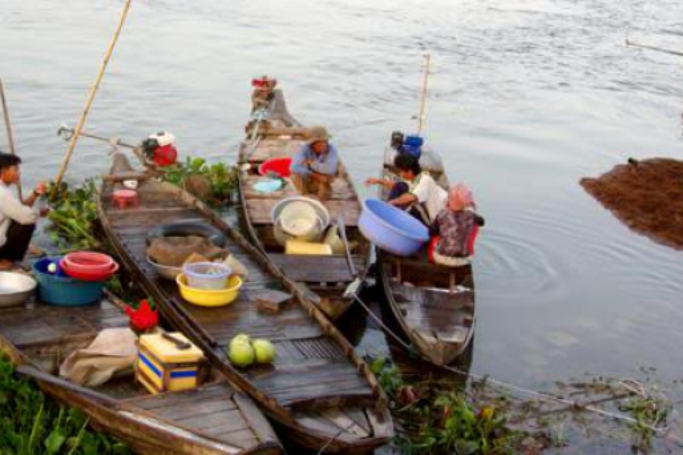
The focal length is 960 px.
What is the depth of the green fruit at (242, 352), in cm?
665.4
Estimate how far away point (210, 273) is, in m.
7.574
